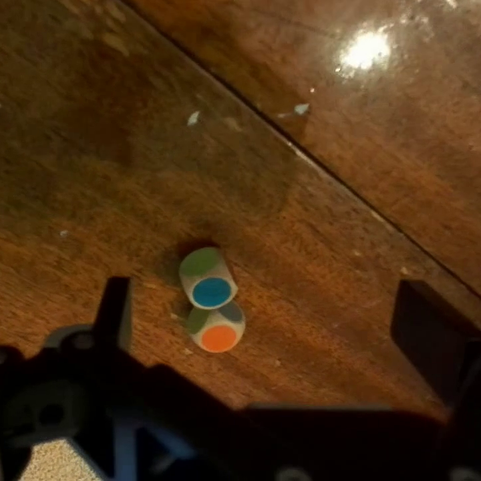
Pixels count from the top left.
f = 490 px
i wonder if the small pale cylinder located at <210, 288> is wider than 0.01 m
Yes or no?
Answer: Yes
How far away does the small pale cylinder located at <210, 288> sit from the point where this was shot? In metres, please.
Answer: 0.203
